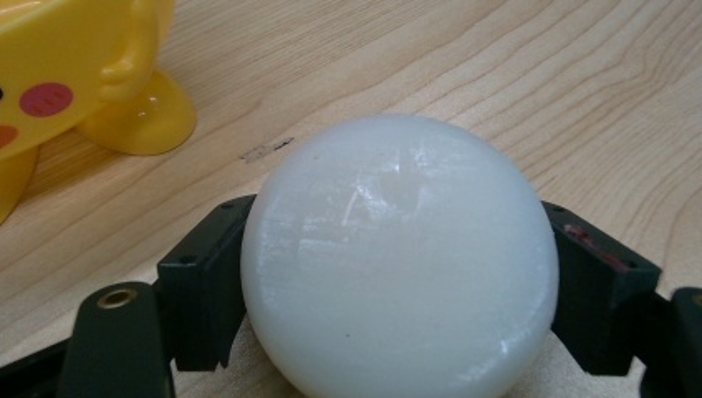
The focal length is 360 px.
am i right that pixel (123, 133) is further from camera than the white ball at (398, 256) yes
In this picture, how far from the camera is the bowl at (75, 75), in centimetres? 8.0 cm
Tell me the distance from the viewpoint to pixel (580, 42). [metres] 0.146 m
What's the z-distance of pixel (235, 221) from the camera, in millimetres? 80 mm
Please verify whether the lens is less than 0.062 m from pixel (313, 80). no
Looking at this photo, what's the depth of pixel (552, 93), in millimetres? 134 mm
